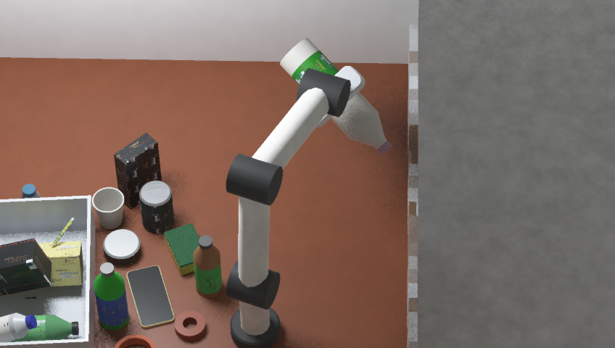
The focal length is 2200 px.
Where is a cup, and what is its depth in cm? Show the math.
Pixel: (109, 206)
Edges: (108, 187), (108, 228)
Size in pixels = 228 - 187 = 41 px
Real size: about 9.5 cm
Distance = focal length * real size / size in pixels = 2200 * 9.5 / 41 = 509.8 cm
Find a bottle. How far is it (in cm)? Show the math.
Pixel: (16, 326)
Edges: (13, 313), (20, 337)
Size in pixels = sqrt((20 - 13)^2 + (337 - 313)^2) = 25 px
Real size: about 5.5 cm
Distance = focal length * real size / size in pixels = 2200 * 5.5 / 25 = 484.0 cm
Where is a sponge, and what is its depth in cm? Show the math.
Pixel: (183, 246)
Edges: (170, 254), (198, 245)
Size in pixels = sqrt((198 - 170)^2 + (254 - 245)^2) = 29 px
Real size: about 6.6 cm
Distance = focal length * real size / size in pixels = 2200 * 6.6 / 29 = 500.7 cm
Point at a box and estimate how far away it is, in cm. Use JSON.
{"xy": [137, 167], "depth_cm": 499.2}
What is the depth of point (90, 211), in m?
4.925
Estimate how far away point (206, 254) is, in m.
4.812
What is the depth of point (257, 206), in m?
4.499
